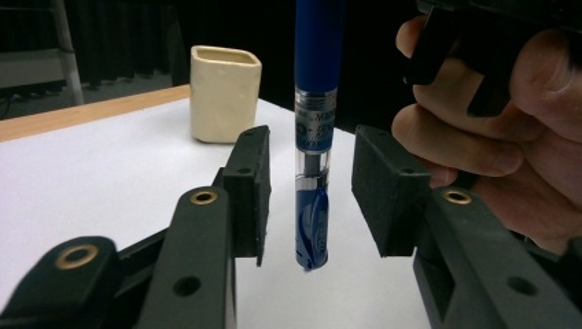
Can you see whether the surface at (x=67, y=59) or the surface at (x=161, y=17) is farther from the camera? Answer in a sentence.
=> When the surface at (x=67, y=59) and the surface at (x=161, y=17) are compared by camera distance, the farther is the surface at (x=161, y=17).
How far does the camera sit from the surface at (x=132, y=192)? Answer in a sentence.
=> From the look of it, the surface at (x=132, y=192) is 11.4 inches from the camera.
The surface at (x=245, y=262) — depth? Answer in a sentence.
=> Looking through the camera, the surface at (x=245, y=262) is about 9.5 inches away.
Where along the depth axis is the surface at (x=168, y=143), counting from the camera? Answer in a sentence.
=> The z-distance from the camera to the surface at (x=168, y=143) is 14.9 inches.
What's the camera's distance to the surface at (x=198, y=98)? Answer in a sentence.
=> The camera sees the surface at (x=198, y=98) at a depth of 13.9 inches.
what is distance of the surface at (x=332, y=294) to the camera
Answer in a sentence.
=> The surface at (x=332, y=294) is at a depth of 9.0 inches.
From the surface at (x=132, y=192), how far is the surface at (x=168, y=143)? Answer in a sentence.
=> Measured in 3D, the distance from the surface at (x=132, y=192) to the surface at (x=168, y=143) is 4.1 inches.
